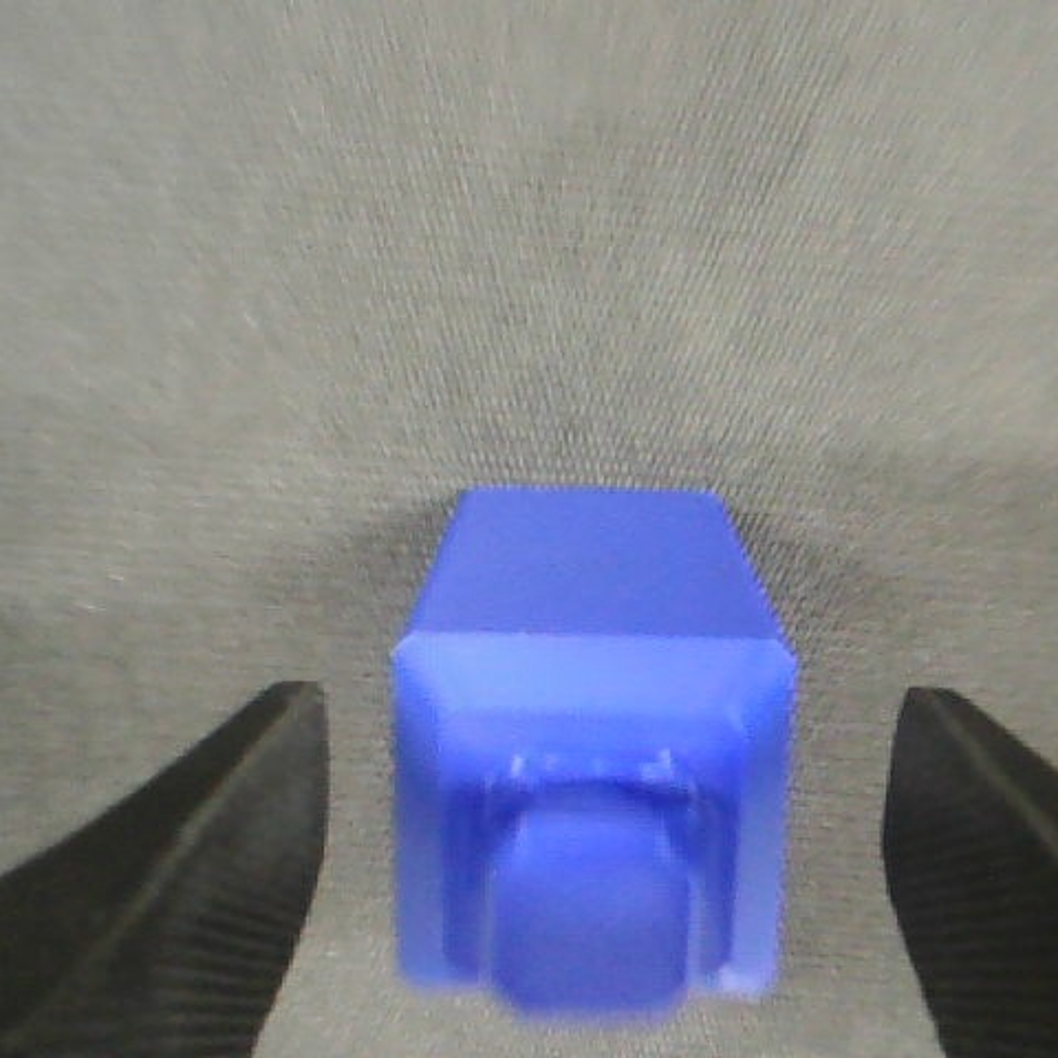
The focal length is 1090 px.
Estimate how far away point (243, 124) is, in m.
0.18
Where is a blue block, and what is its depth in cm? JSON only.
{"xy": [596, 666], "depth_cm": 12.2}
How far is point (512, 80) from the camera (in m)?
0.18
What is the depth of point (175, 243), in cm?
18.4
